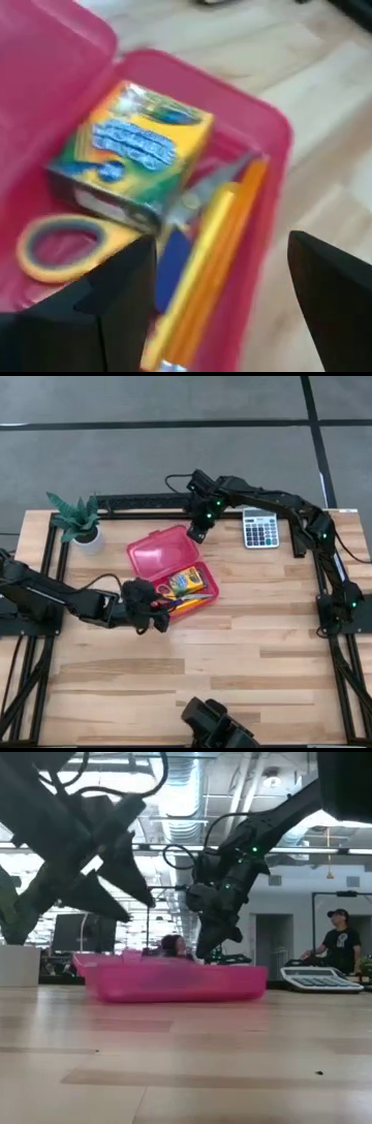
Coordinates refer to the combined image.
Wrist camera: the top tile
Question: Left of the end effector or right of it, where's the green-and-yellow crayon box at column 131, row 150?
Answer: left

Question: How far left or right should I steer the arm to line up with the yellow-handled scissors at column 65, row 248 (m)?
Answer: left by 0.083 metres

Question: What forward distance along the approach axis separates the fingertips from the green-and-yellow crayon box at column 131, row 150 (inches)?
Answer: 4.0 inches

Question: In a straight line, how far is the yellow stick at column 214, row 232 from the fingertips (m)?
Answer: 0.102 metres

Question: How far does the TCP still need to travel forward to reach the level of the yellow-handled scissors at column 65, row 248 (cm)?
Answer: 7.3 centimetres

